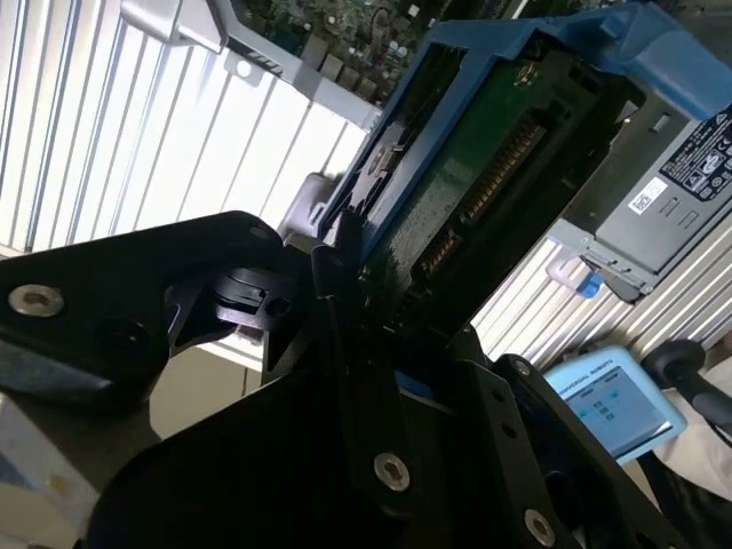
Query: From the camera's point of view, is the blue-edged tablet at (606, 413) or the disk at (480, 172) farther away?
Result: The blue-edged tablet.
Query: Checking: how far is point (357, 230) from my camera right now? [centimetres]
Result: Roughly 14.6 centimetres.
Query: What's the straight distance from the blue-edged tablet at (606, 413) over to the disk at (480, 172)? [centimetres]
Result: Roughly 61.8 centimetres.
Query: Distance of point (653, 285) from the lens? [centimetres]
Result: Roughly 34.7 centimetres.
